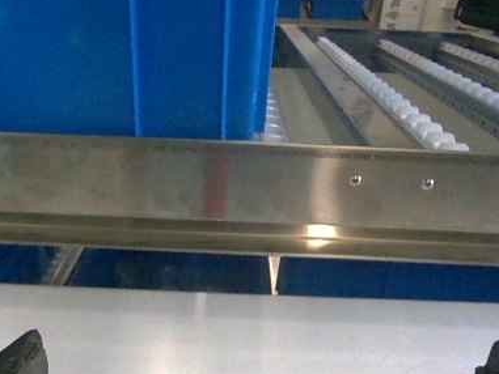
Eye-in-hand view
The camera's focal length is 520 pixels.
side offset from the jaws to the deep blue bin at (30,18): left: 143 mm
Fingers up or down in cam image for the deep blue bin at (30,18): up
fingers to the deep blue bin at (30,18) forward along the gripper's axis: 306 mm
